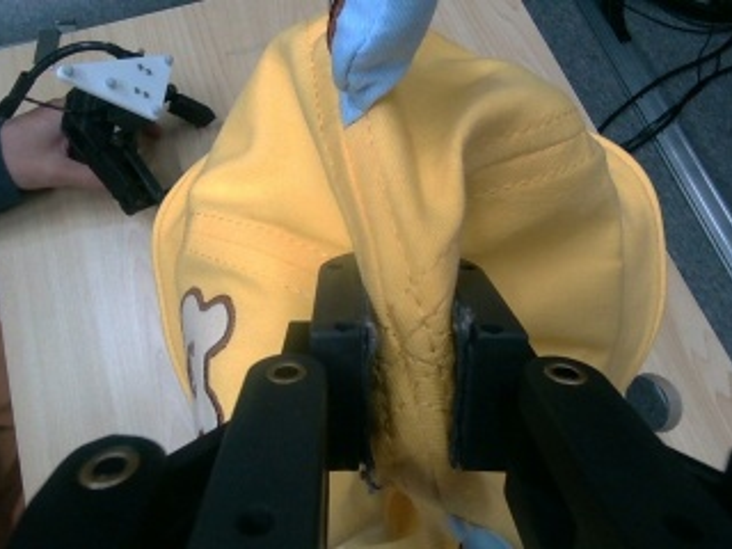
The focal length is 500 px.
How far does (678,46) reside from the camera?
4.664 ft

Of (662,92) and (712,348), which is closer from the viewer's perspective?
(712,348)

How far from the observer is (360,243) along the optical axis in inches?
3.53

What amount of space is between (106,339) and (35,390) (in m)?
0.069

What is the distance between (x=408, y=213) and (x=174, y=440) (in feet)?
1.255

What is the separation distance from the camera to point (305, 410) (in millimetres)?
65

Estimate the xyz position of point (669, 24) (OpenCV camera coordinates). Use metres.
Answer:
(0.864, -0.715, 1.445)

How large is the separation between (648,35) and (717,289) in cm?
74.7

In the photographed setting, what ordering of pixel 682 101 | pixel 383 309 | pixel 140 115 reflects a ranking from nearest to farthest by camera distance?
pixel 383 309 → pixel 140 115 → pixel 682 101

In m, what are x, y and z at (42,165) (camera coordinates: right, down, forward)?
(-0.274, -0.092, 0.407)

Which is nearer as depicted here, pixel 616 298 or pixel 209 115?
pixel 616 298

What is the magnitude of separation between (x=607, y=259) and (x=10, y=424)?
0.520 m

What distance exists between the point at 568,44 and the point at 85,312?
4.740ft

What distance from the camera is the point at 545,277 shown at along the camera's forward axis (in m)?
0.134

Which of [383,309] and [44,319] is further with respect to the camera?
[44,319]

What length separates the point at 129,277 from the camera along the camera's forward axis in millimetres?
439

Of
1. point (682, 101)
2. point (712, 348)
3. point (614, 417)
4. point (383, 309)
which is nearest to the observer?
point (614, 417)

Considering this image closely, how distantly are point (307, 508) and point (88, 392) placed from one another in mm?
430

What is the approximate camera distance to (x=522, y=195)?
0.117m

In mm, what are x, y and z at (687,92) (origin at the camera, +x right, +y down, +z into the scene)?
(864, -489, 1364)

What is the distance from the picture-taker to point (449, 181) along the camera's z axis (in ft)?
0.295

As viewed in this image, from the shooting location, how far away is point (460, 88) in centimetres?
10.1

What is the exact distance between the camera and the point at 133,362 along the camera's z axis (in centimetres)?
41.7
